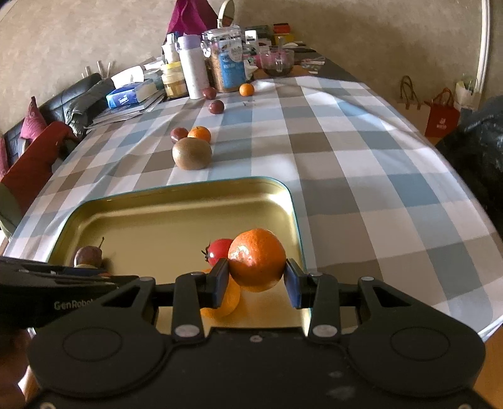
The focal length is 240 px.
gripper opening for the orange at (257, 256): 1.2 in.
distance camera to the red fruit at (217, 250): 7.9 in.
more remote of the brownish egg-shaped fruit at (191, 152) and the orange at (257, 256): The brownish egg-shaped fruit.
